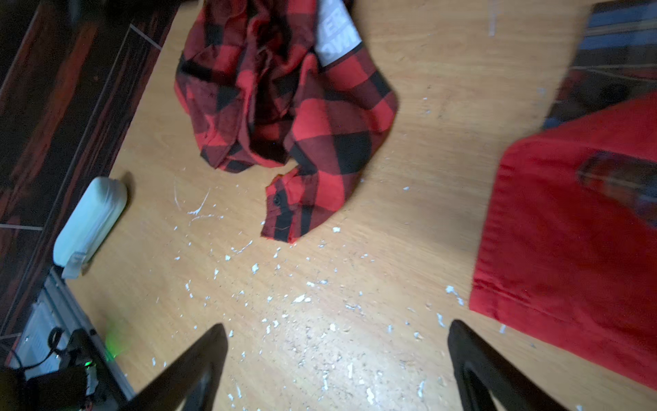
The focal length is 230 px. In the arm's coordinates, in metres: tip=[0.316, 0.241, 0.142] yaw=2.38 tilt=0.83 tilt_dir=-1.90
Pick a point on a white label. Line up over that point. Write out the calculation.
White label: at (338, 37)
Going straight down, the gripper lands at: (391, 297)
Offset right in the image: about -0.036 m
Offset up in the image: about 0.268 m
Image right, in the arm's axes = (cos(yaw), sin(yaw)) = (cos(2.38), sin(2.38)) = (-0.724, 0.690)
Image up, in the arm's axes = (-sin(yaw), cos(yaw)) = (-0.690, -0.724)
Move = offset right * image right + offset up * image up = -0.036 * (-0.724, 0.690) + 0.268 * (-0.690, -0.724) = (-0.159, -0.219) m
New position = tip + move = (0.316, 0.241) + (-0.159, -0.219) = (0.157, 0.022) m
Distance to move = sqrt((-0.159)^2 + (-0.219)^2) = 0.271 m
Already lined up (within 0.02 m)? 0.271 >= 0.02, so no
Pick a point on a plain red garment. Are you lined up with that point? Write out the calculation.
Plain red garment: at (564, 281)
Going straight down, the gripper lands at: (391, 297)
Offset right in the image: about 0.122 m
Offset up in the image: about 0.015 m
Image right, in the arm's axes = (cos(yaw), sin(yaw)) = (cos(2.38), sin(2.38)) = (-0.724, 0.690)
Image up, in the arm's axes = (-sin(yaw), cos(yaw)) = (-0.690, -0.724)
Move = offset right * image right + offset up * image up = 0.122 * (-0.724, 0.690) + 0.015 * (-0.690, -0.724) = (-0.099, 0.073) m
New position = tip + move = (0.316, 0.241) + (-0.099, 0.073) = (0.217, 0.314) m
Distance to move = sqrt((-0.099)^2 + 0.073^2) = 0.123 m
Lined up (within 0.02 m)? 0.123 >= 0.02, so no
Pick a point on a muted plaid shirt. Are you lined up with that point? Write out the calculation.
Muted plaid shirt: at (272, 107)
Going straight down, the gripper lands at: (391, 297)
Offset right in the image: about -0.115 m
Offset up in the image: about 0.194 m
Image right, in the arm's axes = (cos(yaw), sin(yaw)) = (cos(2.38), sin(2.38)) = (-0.724, 0.690)
Image up, in the arm's axes = (-sin(yaw), cos(yaw)) = (-0.690, -0.724)
Move = offset right * image right + offset up * image up = -0.115 * (-0.724, 0.690) + 0.194 * (-0.690, -0.724) = (-0.051, -0.220) m
New position = tip + move = (0.316, 0.241) + (-0.051, -0.220) = (0.265, 0.021) m
Distance to move = sqrt((-0.051)^2 + (-0.220)^2) = 0.226 m
Lined up (within 0.02 m)? 0.226 >= 0.02, so no
